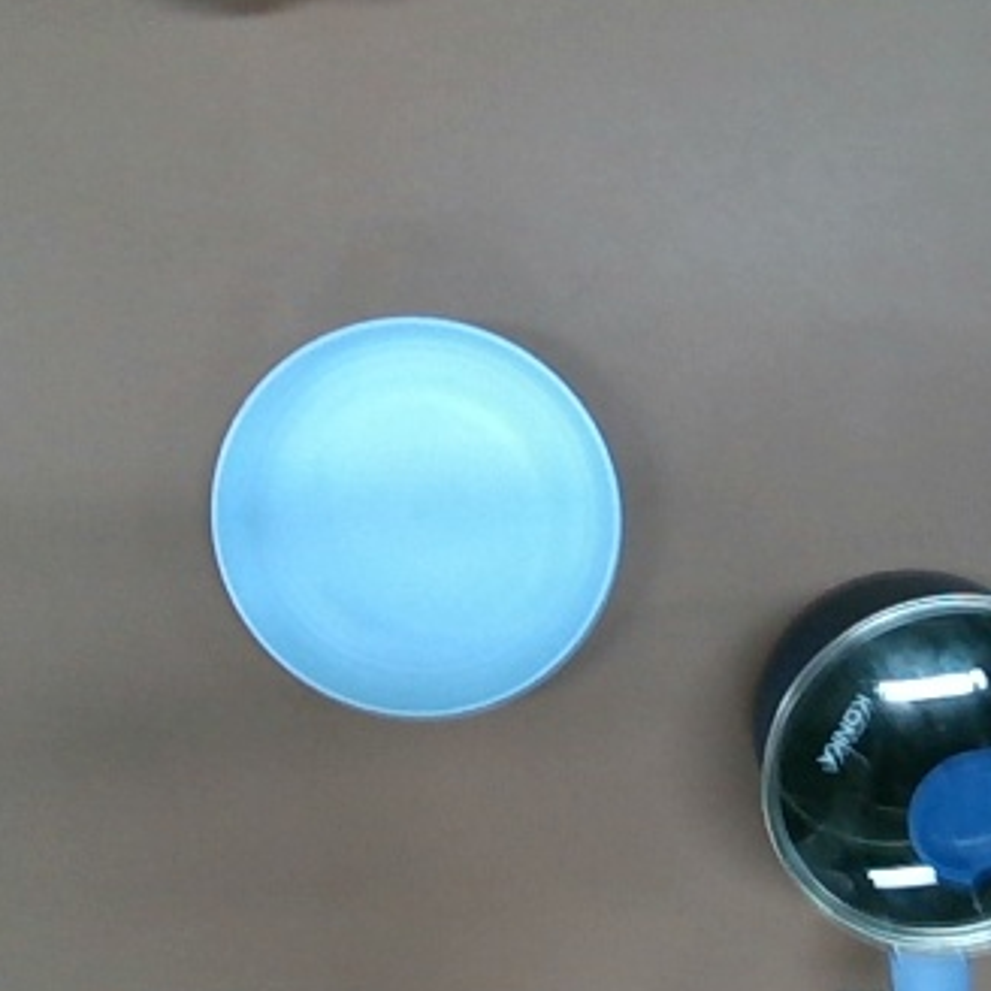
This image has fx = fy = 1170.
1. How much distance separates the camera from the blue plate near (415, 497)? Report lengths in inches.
approximately 23.4 in
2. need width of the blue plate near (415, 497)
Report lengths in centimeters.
approximately 20.0 cm
